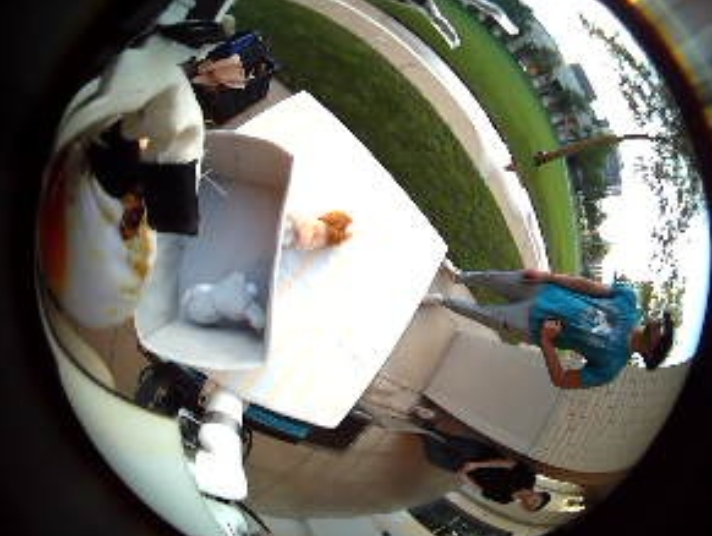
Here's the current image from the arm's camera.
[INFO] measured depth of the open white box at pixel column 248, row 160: 275 millimetres
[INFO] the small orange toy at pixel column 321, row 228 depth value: 372 millimetres
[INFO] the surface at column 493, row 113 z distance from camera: 2030 millimetres
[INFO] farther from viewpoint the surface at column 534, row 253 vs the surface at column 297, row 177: the surface at column 534, row 253
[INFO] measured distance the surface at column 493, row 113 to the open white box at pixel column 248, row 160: 4062 millimetres
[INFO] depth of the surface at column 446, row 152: 1656 millimetres
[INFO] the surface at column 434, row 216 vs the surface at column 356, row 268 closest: the surface at column 356, row 268
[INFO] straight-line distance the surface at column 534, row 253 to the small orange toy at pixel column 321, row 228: 4491 millimetres
